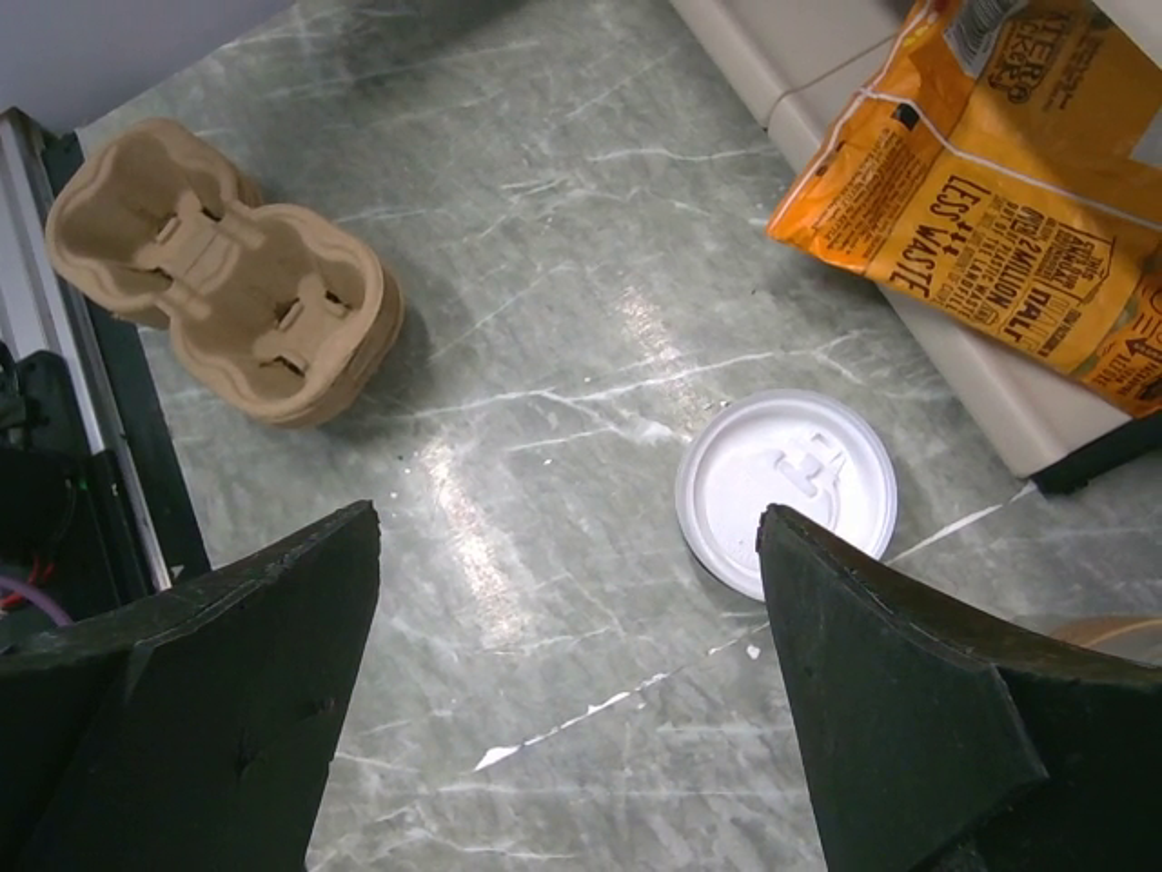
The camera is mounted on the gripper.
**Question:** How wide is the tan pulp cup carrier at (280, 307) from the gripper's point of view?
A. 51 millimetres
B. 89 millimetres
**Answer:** B

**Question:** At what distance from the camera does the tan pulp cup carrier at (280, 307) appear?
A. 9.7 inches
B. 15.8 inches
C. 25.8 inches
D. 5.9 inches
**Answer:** B

